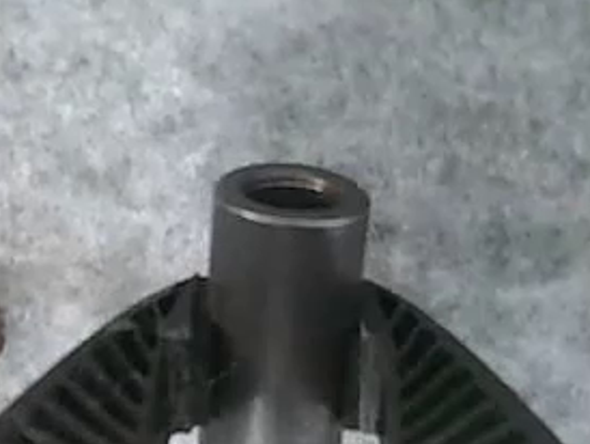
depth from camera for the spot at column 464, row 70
12.6 centimeters
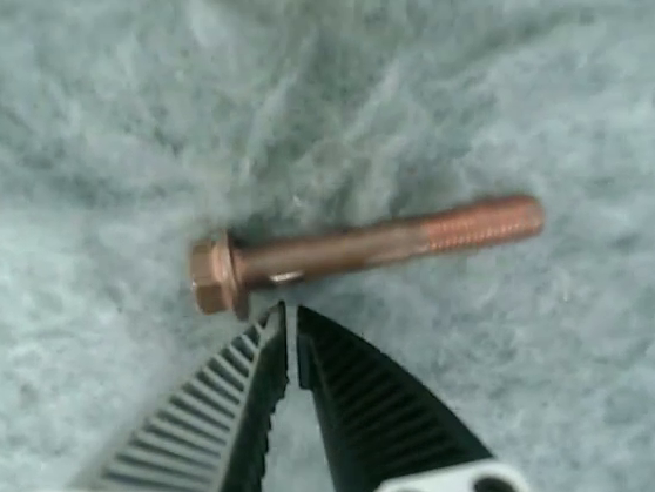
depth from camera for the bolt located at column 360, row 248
11.4 centimeters
